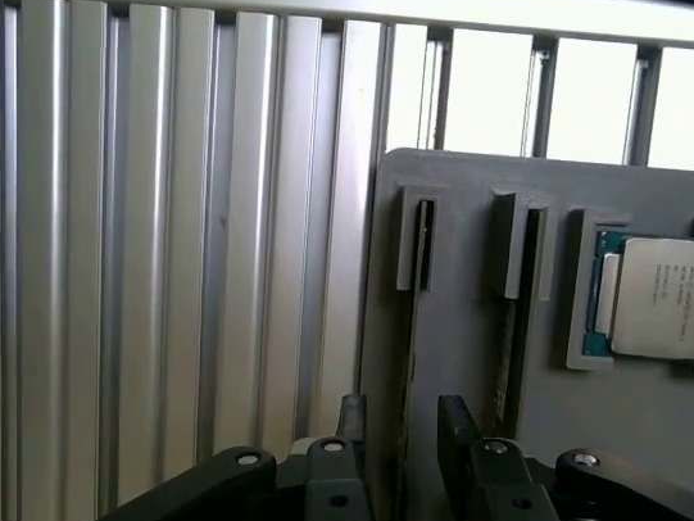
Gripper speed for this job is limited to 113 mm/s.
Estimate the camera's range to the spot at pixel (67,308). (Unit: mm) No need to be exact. The camera is separated from the spot at pixel (67,308) by 207mm.
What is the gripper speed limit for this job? 113 mm/s
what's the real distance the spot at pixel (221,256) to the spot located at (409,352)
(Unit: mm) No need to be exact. distance from the spot at pixel (221,256) to the spot located at (409,352) is roughly 86mm
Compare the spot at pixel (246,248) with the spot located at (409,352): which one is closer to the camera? Between the spot located at (409,352) and the spot at pixel (246,248), the nearer to the camera turns out to be the spot located at (409,352).
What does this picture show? A black two-fingered gripper is over a ridged metal surface and a grey plate that has narrow slots and holds a computer processor chip.
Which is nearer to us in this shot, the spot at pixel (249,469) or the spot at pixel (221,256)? Measured from the camera, the closer of the spot at pixel (249,469) and the spot at pixel (221,256) is the spot at pixel (249,469).
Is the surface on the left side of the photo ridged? Yes, it is ridged.
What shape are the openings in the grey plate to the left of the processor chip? Long, narrow slots
